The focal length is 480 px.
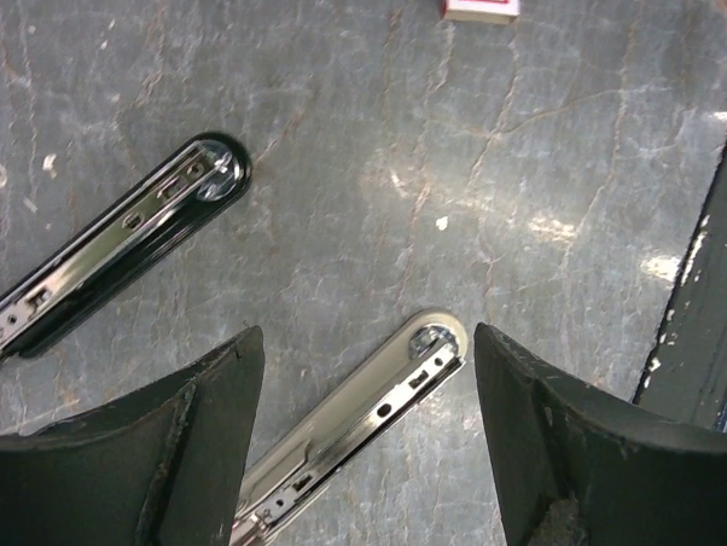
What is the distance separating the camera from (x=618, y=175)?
0.27 meters

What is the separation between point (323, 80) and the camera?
249 mm

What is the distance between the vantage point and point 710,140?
27.6cm

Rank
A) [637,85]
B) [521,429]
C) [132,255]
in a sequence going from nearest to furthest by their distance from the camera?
[521,429]
[132,255]
[637,85]

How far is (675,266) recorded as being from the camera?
280 millimetres

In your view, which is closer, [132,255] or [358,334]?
[132,255]

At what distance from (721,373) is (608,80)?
0.638ft

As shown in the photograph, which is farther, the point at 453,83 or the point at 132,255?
the point at 453,83

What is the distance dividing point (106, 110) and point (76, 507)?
23.2 centimetres

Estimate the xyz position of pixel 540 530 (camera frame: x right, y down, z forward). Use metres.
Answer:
(0.034, 0.050, 0.090)

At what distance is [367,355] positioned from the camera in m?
0.26

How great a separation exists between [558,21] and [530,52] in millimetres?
24

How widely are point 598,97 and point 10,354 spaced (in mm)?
333

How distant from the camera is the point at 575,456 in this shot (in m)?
0.07

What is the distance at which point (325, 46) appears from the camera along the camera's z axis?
24.8 centimetres

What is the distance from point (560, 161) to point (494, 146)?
40mm

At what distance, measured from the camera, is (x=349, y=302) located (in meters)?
0.26

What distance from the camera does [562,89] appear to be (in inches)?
10.36

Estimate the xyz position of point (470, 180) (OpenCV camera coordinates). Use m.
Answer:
(0.059, -0.051, 0.262)

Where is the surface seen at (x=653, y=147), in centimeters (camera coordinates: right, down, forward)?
(17.0, -7.3, 27.2)

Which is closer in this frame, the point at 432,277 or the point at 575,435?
the point at 575,435

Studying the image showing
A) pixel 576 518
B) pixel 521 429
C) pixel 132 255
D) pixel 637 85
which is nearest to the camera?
pixel 576 518
